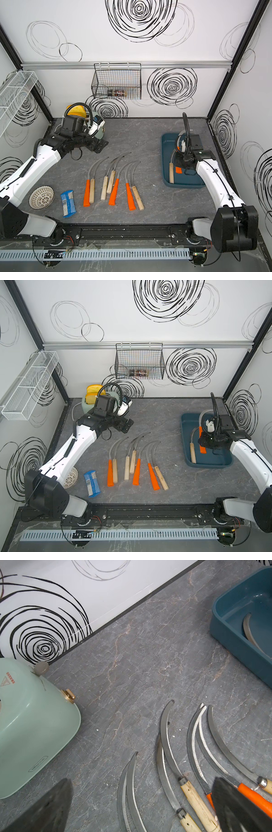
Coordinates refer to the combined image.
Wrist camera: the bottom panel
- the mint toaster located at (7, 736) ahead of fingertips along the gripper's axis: 10.5 cm
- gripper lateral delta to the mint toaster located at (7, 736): 18.8 cm to the left
